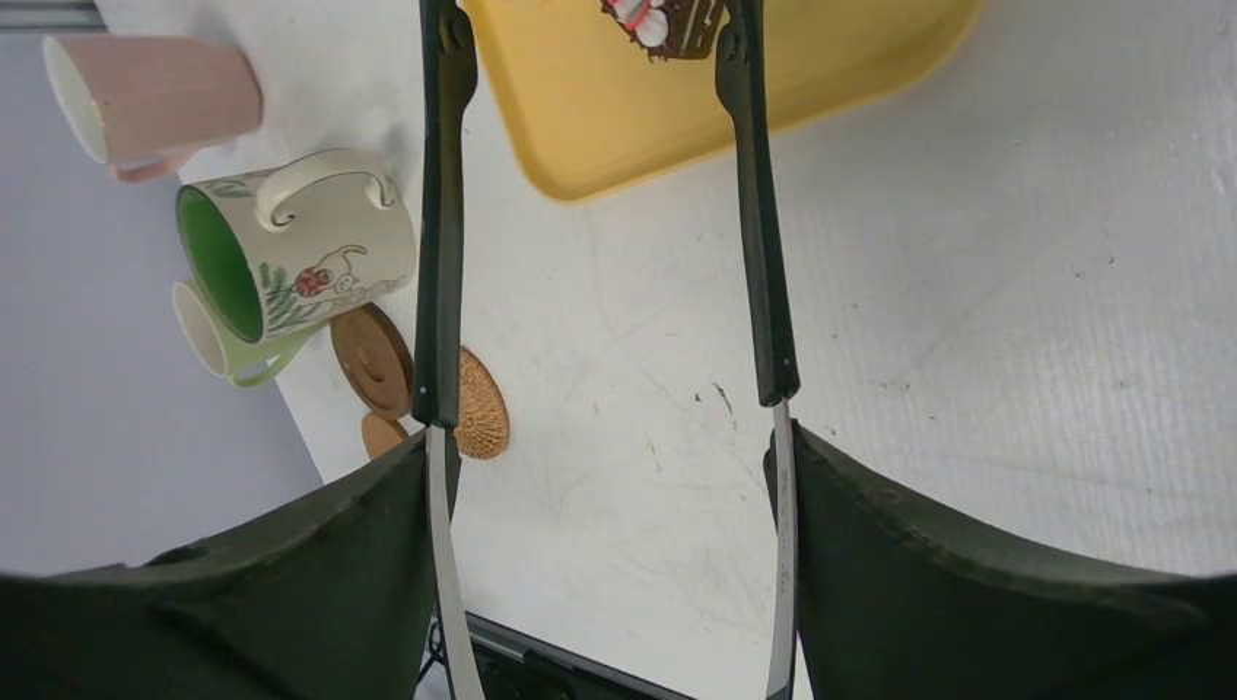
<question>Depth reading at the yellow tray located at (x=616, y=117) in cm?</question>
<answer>29.2</answer>
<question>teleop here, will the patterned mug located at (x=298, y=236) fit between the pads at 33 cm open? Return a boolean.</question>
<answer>True</answer>
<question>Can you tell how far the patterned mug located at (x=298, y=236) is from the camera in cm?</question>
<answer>37.4</answer>
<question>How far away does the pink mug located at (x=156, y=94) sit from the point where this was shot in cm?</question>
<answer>43.4</answer>
